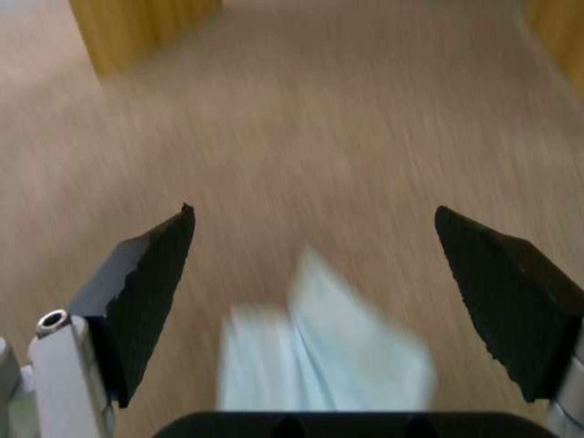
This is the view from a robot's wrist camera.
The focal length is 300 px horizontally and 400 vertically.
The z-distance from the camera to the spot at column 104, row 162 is 35.2 centimetres.
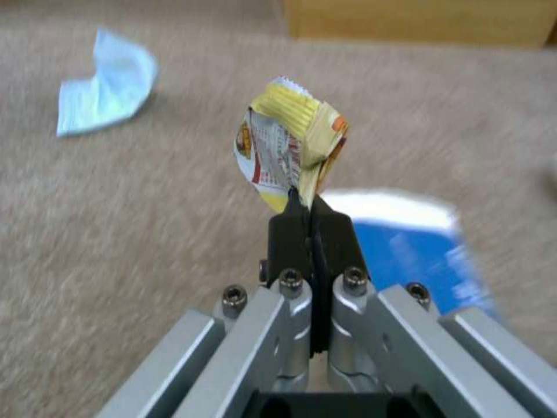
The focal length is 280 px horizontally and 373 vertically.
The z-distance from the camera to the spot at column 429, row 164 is 33.2 centimetres.
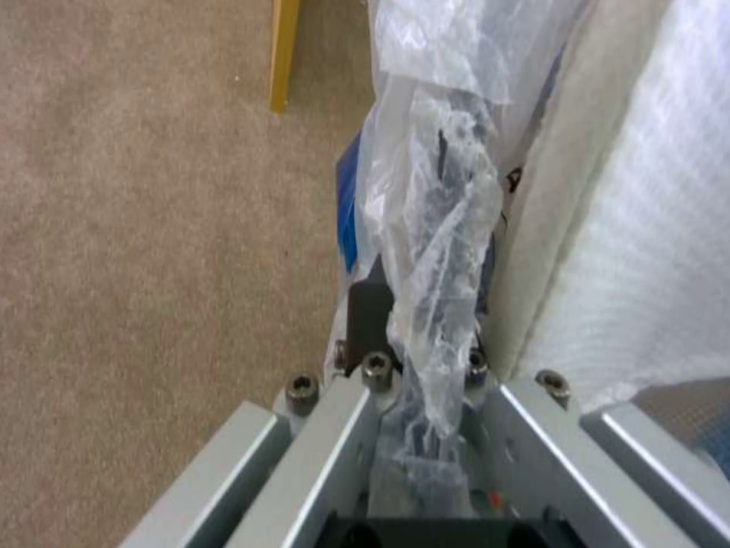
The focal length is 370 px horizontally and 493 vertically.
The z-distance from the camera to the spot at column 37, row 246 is 43.0 centimetres.
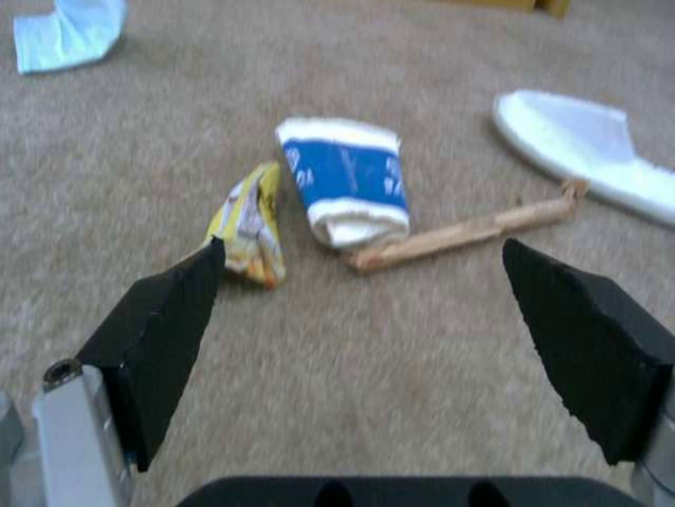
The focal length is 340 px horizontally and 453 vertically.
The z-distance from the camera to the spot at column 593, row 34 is 76.3 centimetres.
